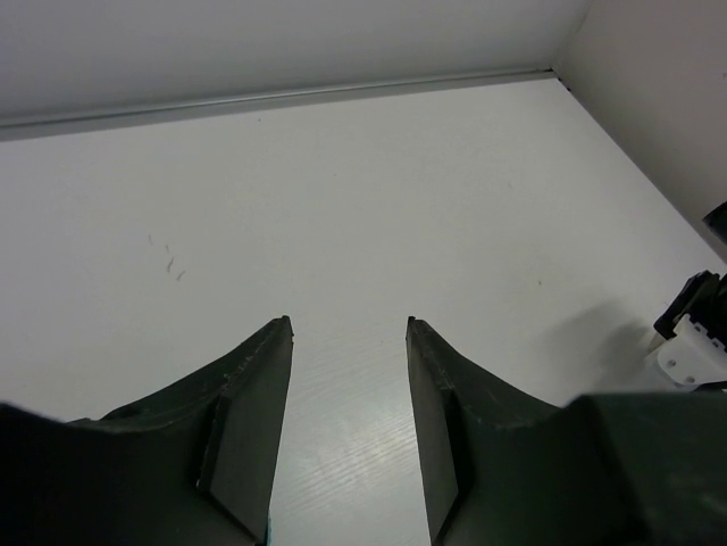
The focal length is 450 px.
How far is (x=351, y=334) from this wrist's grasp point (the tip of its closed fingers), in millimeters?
325

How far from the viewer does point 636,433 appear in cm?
3.3

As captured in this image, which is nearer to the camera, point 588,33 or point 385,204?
point 385,204

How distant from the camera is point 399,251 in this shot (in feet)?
1.785

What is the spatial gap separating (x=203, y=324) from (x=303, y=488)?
0.183 metres

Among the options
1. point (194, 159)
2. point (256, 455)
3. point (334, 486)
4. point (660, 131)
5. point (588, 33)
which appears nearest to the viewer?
point (256, 455)

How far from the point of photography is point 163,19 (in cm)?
53.3

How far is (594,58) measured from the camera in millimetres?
848

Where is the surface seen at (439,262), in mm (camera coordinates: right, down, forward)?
(88, -14, 548)

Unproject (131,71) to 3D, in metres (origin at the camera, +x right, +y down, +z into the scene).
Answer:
(-0.303, -0.259, 0.564)

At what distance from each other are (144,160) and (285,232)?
0.638ft

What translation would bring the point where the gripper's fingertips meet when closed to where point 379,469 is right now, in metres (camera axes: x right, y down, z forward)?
(0.018, 0.161, 0.258)

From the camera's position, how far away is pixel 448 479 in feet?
0.255

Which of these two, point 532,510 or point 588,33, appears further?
point 588,33

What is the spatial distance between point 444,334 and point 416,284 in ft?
0.223

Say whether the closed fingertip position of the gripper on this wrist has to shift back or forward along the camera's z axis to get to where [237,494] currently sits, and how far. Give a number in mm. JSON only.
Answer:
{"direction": "back", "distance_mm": 59}

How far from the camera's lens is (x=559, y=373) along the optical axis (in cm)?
50.1

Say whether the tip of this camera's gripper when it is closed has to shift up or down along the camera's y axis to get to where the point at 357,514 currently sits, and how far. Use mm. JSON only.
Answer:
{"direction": "down", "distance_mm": 190}

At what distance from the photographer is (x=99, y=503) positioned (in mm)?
50

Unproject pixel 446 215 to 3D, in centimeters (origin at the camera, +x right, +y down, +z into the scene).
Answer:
(10.6, -7.7, 59.3)

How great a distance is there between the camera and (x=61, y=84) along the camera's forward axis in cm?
54.3

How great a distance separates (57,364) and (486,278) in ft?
1.508

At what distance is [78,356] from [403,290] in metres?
0.330

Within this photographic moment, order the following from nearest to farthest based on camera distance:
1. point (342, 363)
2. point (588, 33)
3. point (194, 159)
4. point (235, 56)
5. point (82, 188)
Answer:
point (342, 363), point (82, 188), point (194, 159), point (235, 56), point (588, 33)

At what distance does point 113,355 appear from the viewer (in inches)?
16.10

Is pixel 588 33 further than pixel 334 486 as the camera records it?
Yes

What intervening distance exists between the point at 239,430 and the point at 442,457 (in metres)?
0.041
